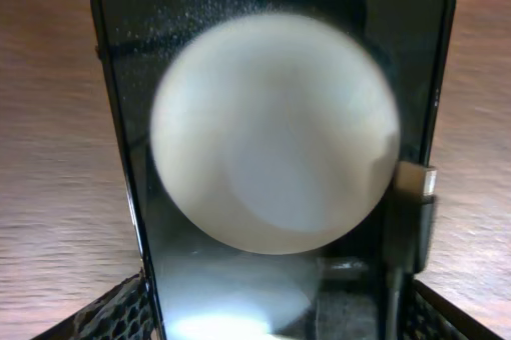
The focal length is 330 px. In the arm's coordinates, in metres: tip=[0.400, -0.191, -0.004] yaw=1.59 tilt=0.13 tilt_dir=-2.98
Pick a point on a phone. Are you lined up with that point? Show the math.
Phone: pixel (229, 294)
Where the gripper would land: (279, 295)
Offset right in the picture ≈ -0.014 m
Offset up in the picture ≈ 0.004 m
Picture right, in the arm's axes = (cos(yaw), sin(yaw)) = (cos(1.59), sin(1.59)) = (-0.019, 1.000)
Picture up, in the arm's axes = (-sin(yaw), cos(yaw)) = (-1.000, -0.019)
Move = offset right * picture right + offset up * picture up = -0.014 * (-0.019, 1.000) + 0.004 * (-1.000, -0.019) = (-0.004, -0.014) m
New position = tip + move = (0.400, -0.191) + (-0.004, -0.014) = (0.396, -0.205) m
Distance to move = sqrt((-0.004)^2 + (-0.014)^2) = 0.015 m
Lined up (within 0.02 m)? 0.015 < 0.02, so yes
